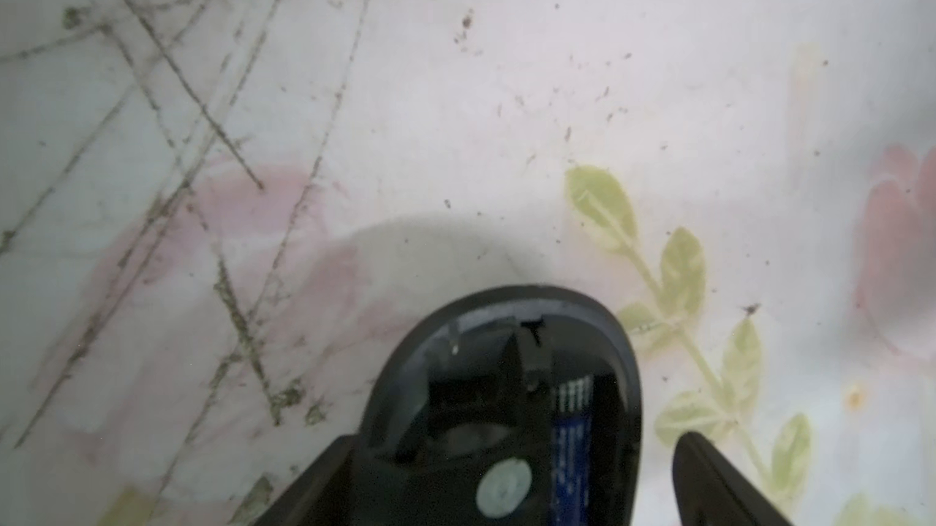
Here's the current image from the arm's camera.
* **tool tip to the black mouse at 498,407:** 1.2 in
